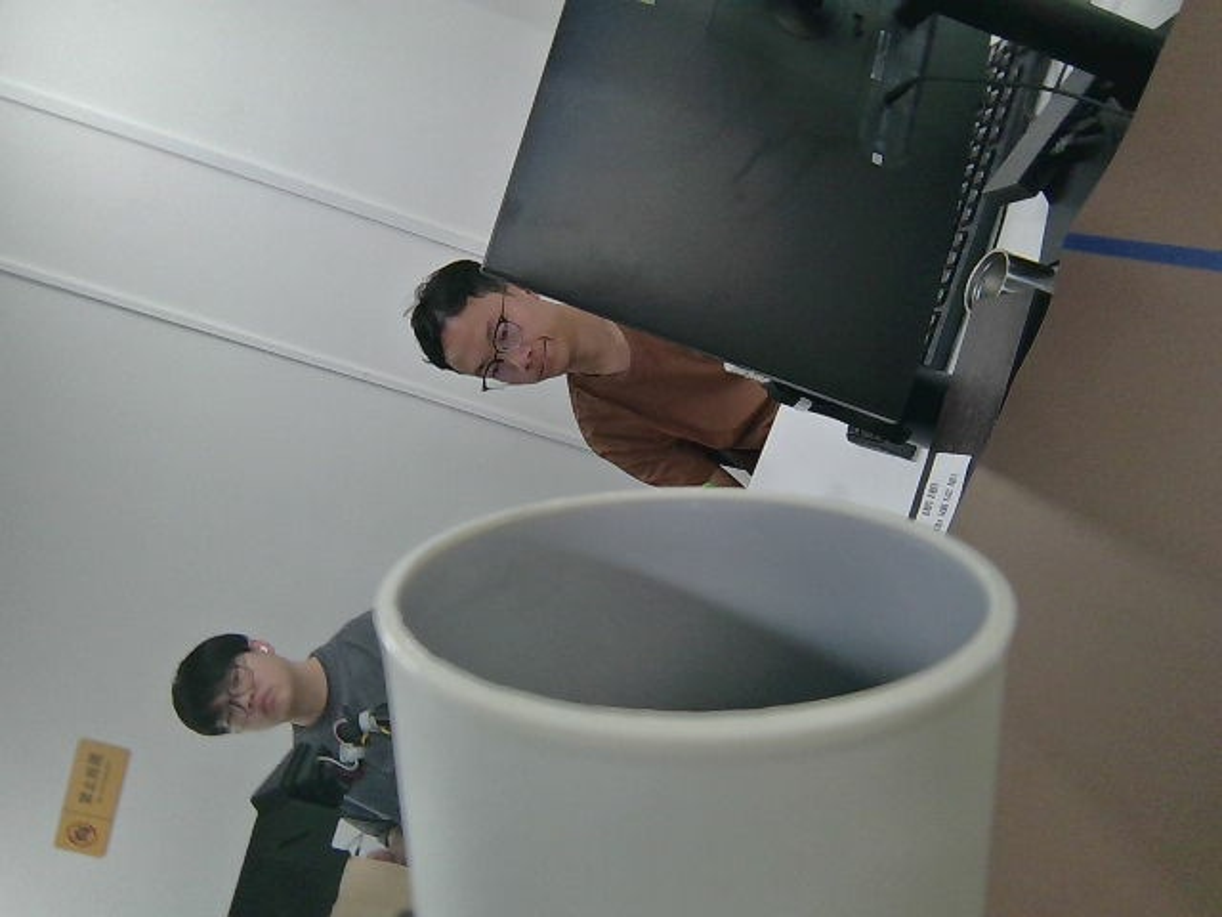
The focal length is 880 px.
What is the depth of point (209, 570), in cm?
252.2
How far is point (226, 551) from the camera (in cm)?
251.4
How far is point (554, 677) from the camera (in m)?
0.15
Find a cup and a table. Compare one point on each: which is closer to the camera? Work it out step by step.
Cup: at (707, 767), depth: about 8.5 cm
Table: at (1112, 440), depth: about 47.3 cm
Comparison: 8.5 < 47.3
Closer: cup
